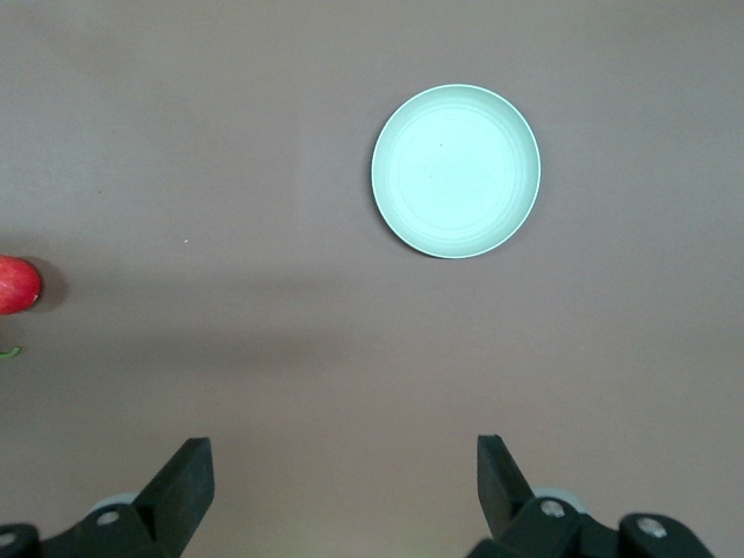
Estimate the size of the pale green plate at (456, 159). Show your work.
Real size ≈ 22.7 cm
Opposite edges: (456, 85), (456, 257)
Size in the image = 257 - 85 = 172 px
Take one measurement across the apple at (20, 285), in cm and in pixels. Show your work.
Real size ≈ 6.7 cm
Opposite edges: (20, 259), (20, 310)
Size in the image = 310 - 259 = 51 px
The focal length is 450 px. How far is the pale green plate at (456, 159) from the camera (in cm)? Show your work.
Distance = focal length · real size / size in the image = 450 · 22.7 / 172 = 59.4 cm
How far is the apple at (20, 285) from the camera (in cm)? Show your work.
Distance = focal length · real size / size in the image = 450 · 6.7 / 51 = 59.1 cm
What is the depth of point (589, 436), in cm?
67.6
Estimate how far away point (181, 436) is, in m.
0.655
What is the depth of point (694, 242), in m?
0.639
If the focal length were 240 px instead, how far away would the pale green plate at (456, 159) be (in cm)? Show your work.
Distance = focal length · real size / size in the image = 240 · 22.7 / 172 = 31.7 cm
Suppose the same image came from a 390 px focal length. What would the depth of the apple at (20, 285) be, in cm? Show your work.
Distance = focal length · real size / size in the image = 390 · 6.7 / 51 = 51.2 cm
